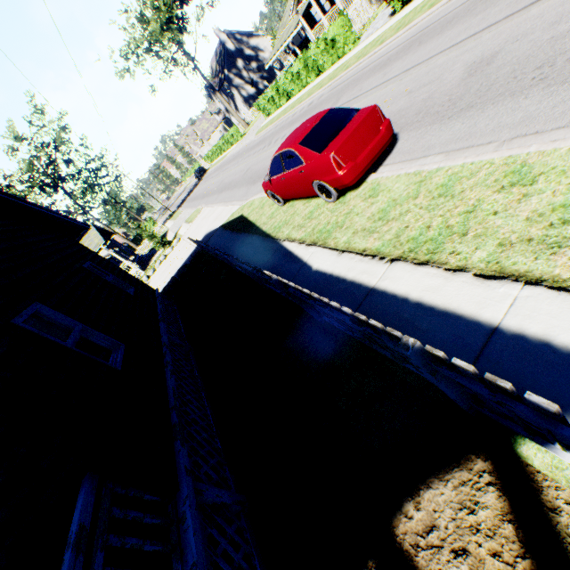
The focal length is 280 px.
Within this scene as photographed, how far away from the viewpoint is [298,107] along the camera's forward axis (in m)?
20.3

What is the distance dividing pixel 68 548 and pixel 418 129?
840 cm

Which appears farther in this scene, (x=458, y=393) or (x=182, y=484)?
(x=182, y=484)

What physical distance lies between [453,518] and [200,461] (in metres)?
3.20

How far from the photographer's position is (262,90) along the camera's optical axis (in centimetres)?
5003

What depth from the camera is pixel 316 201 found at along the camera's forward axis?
7879 millimetres

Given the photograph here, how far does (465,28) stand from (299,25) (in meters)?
31.1

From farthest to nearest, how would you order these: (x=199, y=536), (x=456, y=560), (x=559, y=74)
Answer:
(x=559, y=74) > (x=199, y=536) > (x=456, y=560)

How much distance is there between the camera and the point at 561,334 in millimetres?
2441

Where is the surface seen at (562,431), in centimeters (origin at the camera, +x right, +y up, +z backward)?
(137, -72, -140)

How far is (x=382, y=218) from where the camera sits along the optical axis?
17.2 feet

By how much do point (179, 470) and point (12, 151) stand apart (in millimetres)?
39663

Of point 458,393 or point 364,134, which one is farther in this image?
point 364,134

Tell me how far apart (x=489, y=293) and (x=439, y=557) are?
2434 mm

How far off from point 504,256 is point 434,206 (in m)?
1.58

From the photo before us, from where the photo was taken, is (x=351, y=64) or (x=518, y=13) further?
(x=351, y=64)

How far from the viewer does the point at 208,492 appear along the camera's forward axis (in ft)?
11.6

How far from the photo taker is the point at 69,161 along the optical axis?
1433 inches

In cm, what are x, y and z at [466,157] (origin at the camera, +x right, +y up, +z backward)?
(292, 206, -460)

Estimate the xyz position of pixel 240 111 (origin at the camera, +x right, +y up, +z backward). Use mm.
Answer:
(-8300, 32613, -53656)

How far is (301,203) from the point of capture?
862cm

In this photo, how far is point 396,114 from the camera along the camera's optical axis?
25.4 ft

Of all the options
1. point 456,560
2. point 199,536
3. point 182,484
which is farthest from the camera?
point 182,484
